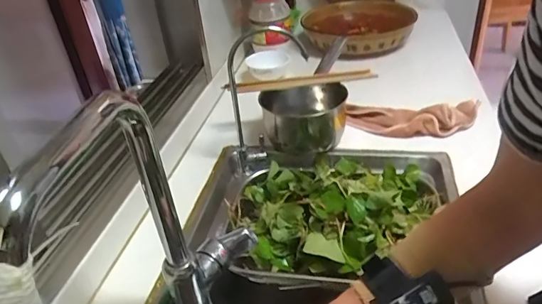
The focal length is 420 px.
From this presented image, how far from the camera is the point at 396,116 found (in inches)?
31.49

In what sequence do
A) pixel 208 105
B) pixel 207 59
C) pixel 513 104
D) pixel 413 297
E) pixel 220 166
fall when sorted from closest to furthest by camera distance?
1. pixel 513 104
2. pixel 413 297
3. pixel 220 166
4. pixel 208 105
5. pixel 207 59

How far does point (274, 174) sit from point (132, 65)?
1.506m

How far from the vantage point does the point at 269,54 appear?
3.764 ft

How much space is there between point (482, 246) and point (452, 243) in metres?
0.026

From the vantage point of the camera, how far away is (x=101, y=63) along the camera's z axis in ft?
6.435

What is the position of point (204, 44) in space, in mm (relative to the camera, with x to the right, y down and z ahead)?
(-161, -260, 1013)

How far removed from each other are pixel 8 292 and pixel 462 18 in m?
1.588

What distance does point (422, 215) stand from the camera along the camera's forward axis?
642mm

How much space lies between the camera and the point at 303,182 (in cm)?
68.4

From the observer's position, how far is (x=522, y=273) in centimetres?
48.6

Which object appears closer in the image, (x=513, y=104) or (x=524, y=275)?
(x=513, y=104)

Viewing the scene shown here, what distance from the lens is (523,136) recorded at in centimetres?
33.3

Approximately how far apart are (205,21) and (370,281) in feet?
2.521

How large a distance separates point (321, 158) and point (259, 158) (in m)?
0.112

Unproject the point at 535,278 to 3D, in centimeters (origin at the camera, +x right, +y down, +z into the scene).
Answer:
(30.3, 14.4, 48.0)

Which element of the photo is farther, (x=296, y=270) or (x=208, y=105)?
(x=208, y=105)

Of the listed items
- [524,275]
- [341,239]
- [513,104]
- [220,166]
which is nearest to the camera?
[513,104]

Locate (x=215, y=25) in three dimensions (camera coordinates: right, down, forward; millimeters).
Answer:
(-141, -325, 1075)

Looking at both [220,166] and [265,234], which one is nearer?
[265,234]

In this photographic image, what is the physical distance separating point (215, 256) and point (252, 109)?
0.397 meters

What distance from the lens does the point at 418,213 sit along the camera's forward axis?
64.9cm

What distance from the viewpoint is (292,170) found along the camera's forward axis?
2.496ft
